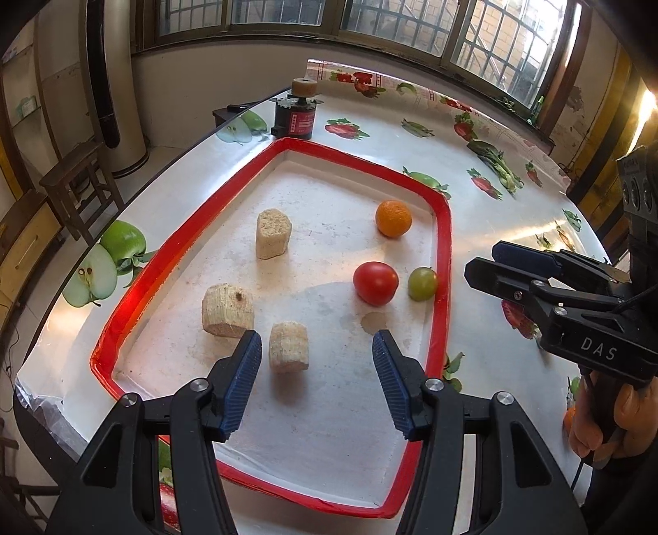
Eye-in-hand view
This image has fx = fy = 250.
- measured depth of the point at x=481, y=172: 0.396 meters.
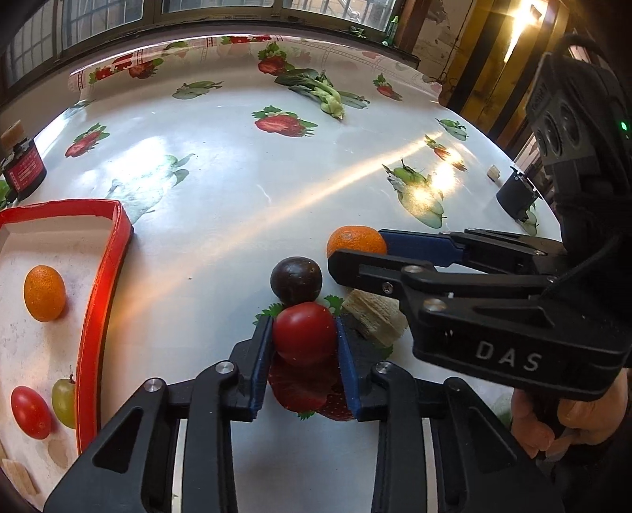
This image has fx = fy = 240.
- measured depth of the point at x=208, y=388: 0.063 meters.
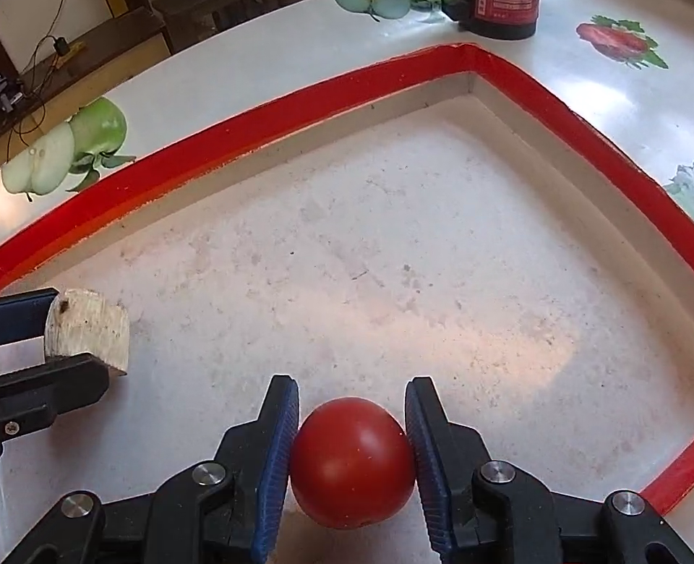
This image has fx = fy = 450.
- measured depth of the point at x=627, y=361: 0.133 meters.
